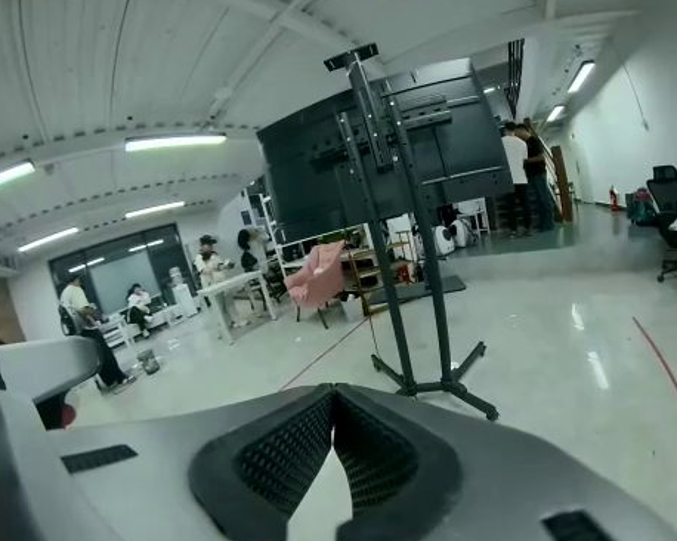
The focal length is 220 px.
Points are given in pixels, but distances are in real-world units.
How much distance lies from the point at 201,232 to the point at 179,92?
4336 millimetres

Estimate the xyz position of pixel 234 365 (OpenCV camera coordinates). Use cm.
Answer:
(-107.3, 98.0, 207.7)

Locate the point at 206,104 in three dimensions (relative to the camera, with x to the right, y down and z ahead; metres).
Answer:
(-1.538, -1.947, 2.041)

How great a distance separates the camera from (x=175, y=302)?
16.565 feet

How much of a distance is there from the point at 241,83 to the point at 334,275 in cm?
244.0

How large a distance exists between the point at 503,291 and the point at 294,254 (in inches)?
139.76

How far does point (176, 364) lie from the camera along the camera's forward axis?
241.4 cm

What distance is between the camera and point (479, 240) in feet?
10.739

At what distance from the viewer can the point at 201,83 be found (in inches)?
66.70

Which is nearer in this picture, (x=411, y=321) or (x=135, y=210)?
(x=411, y=321)

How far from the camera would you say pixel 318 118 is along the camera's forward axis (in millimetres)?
1021

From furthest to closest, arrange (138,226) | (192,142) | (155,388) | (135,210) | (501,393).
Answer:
(138,226), (135,210), (192,142), (155,388), (501,393)

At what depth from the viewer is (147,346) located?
135.42 inches

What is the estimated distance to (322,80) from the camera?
2343 millimetres

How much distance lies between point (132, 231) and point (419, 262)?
6443 millimetres

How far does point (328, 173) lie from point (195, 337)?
3.624 meters

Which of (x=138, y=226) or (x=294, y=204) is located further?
(x=138, y=226)

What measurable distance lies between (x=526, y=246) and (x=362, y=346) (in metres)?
2.384

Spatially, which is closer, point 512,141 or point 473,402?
point 473,402

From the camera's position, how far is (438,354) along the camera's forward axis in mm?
1463

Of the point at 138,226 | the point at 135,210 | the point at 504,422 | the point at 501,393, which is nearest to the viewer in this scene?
the point at 504,422

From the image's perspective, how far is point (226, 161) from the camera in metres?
3.780

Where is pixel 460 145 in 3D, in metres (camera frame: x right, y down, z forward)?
(0.540, -0.556, 0.850)
